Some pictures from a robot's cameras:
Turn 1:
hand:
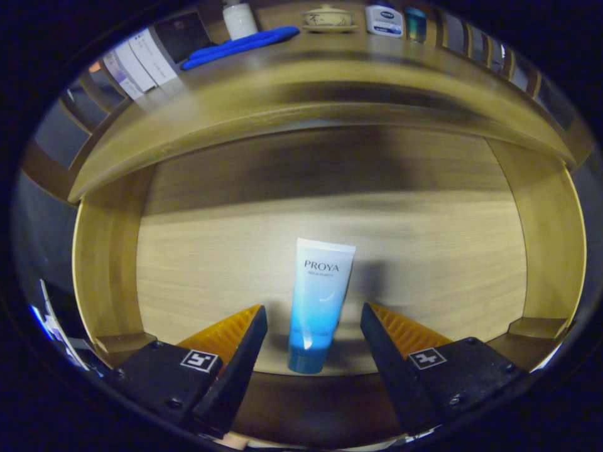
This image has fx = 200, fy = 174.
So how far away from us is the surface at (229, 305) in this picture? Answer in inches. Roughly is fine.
6 inches.
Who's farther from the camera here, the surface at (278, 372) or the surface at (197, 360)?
The surface at (278, 372).
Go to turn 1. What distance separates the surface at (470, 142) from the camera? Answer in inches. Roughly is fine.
6 inches.
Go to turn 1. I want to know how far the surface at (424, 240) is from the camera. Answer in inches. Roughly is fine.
6 inches.
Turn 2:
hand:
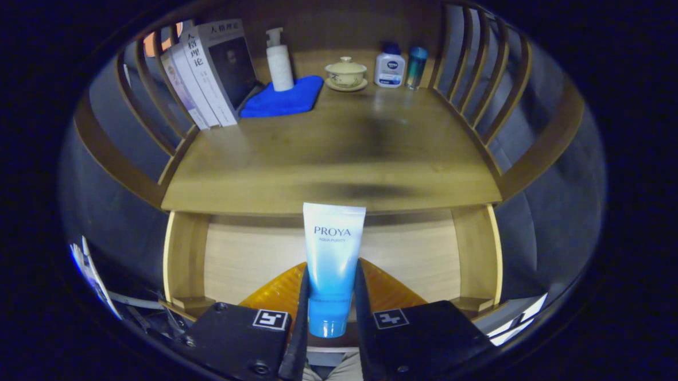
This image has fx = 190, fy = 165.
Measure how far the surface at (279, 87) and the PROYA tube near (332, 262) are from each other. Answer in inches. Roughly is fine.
14 inches.
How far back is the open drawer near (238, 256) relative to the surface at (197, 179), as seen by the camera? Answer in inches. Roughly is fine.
2 inches.
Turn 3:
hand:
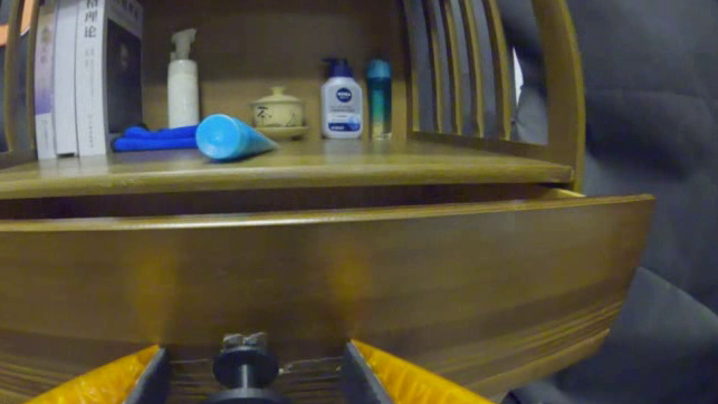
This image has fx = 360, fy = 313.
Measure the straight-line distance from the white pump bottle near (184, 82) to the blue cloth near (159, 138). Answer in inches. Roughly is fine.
5 inches.
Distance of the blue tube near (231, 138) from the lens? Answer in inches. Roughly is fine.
8 inches.
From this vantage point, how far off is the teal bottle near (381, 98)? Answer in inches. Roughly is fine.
21 inches.
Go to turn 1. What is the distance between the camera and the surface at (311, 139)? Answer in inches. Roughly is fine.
8 inches.
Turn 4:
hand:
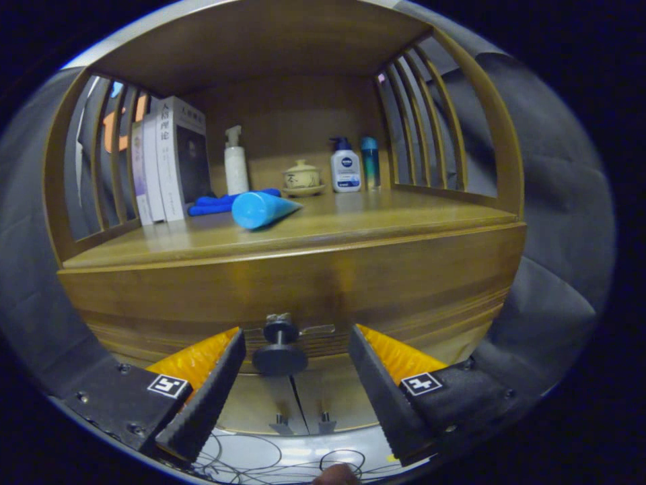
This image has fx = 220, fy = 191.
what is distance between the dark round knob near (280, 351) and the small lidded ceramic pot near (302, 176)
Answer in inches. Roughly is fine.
13 inches.
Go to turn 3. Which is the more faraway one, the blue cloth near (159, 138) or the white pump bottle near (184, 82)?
The white pump bottle.
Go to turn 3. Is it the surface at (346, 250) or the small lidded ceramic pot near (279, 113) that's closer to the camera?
The surface at (346, 250).
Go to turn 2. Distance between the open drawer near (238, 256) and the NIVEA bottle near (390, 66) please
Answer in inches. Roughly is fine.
20 inches.
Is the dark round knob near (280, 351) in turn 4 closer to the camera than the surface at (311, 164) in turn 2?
Yes.
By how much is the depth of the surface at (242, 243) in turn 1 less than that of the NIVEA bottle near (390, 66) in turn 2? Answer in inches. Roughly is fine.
4 inches.
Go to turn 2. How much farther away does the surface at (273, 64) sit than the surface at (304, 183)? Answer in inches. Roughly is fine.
2 inches.
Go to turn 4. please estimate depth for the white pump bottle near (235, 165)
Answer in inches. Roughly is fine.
15 inches.
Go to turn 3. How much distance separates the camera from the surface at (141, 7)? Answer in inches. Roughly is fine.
15 inches.
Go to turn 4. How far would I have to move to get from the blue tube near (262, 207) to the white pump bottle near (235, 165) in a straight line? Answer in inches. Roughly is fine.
12 inches.
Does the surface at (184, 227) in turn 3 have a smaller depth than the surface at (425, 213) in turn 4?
Yes.
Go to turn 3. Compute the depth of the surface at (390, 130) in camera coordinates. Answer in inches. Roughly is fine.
21 inches.
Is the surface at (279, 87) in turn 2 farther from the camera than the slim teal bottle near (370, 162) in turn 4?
No.
